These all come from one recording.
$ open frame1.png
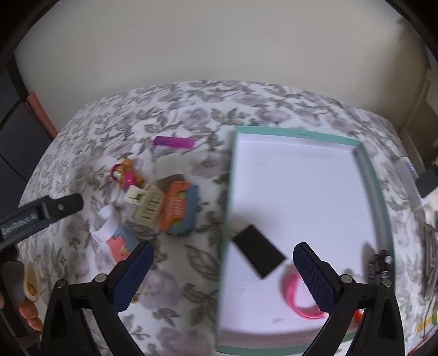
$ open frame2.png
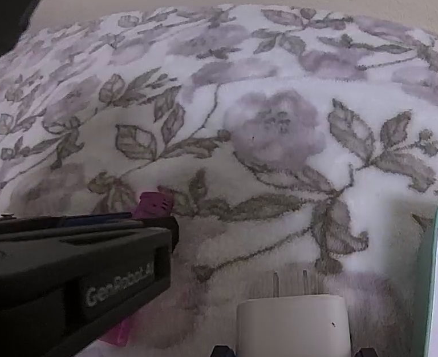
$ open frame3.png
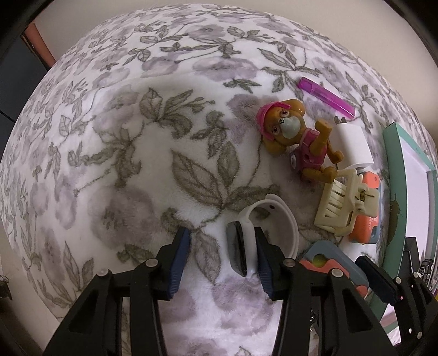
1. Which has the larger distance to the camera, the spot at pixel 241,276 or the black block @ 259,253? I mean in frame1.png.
the spot at pixel 241,276
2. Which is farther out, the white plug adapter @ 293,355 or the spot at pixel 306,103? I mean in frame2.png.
the spot at pixel 306,103
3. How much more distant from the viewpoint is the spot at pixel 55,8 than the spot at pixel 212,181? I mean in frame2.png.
around 32.9 centimeters
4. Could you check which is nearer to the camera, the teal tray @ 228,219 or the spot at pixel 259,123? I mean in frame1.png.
the teal tray @ 228,219
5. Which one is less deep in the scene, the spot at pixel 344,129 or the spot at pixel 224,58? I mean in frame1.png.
the spot at pixel 344,129
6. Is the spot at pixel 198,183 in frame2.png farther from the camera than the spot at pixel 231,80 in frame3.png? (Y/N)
Y
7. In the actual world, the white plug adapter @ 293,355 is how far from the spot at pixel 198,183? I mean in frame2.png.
around 11.6 centimeters
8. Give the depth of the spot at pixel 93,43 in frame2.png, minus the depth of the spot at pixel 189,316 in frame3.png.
29.6 centimeters
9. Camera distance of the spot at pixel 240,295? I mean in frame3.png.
around 11.3 centimeters
